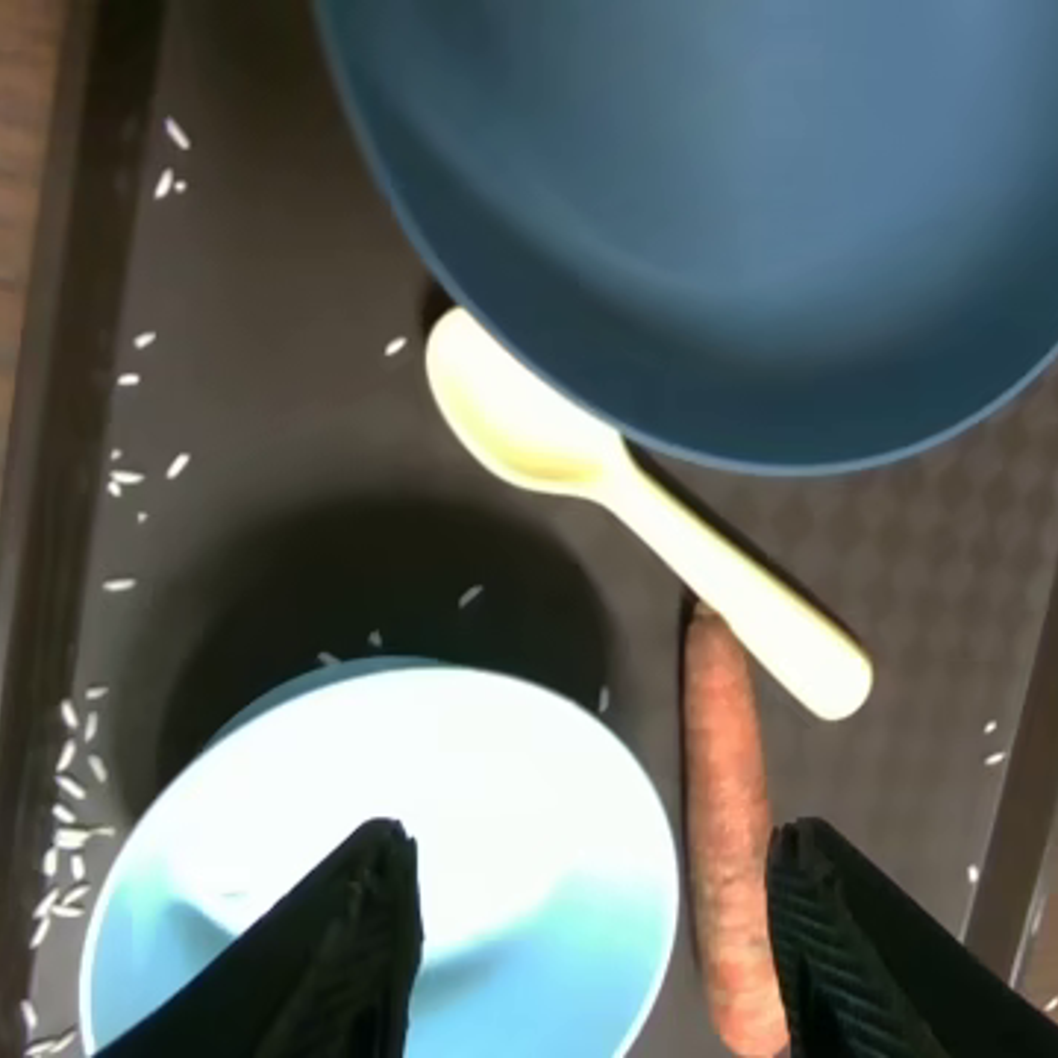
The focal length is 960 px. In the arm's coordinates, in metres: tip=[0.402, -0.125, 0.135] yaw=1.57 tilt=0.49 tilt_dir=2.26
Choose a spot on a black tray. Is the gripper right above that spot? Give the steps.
Black tray: pixel (327, 530)
Going straight down, the gripper lands at: (355, 588)
Error right in the image ≈ -0.006 m
Error up in the image ≈ 0.014 m
Image right, in the arm's axes = (cos(yaw), sin(yaw)) = (cos(1.57), sin(1.57)) = (0.001, 1.000)
Image up, in the arm's axes = (-sin(yaw), cos(yaw)) = (-1.000, 0.001)
Move = error right × image right + error up × image up = -0.006 × (0.001, 1.000) + 0.014 × (-1.000, 0.001) = (-0.014, -0.006) m
Goal = tip + move = (0.402, -0.125) + (-0.014, -0.006) = (0.388, -0.131) m
Length of the move = √((-0.014)² + (-0.006)²) = 0.015 m
Lined up (within 0.02 m)? 0.015 < 0.02, so yes
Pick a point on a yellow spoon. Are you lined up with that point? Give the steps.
Yellow spoon: pixel (536, 439)
Going straight down, the gripper lands at: (355, 588)
Error right in the image ≈ 0.040 m
Error up in the image ≈ 0.035 m
Image right, in the arm's axes = (cos(yaw), sin(yaw)) = (cos(1.57), sin(1.57)) = (0.001, 1.000)
Image up, in the arm's axes = (-sin(yaw), cos(yaw)) = (-1.000, 0.001)
Move = error right × image right + error up × image up = 0.040 × (0.001, 1.000) + 0.035 × (-1.000, 0.001) = (-0.035, 0.040) m
Goal = tip + move = (0.402, -0.125) + (-0.035, 0.040) = (0.367, -0.085) m
Length of the move = √((-0.035)² + 0.040²) = 0.053 m
Lined up (within 0.02 m)? 0.053 ≥ 0.02, so no
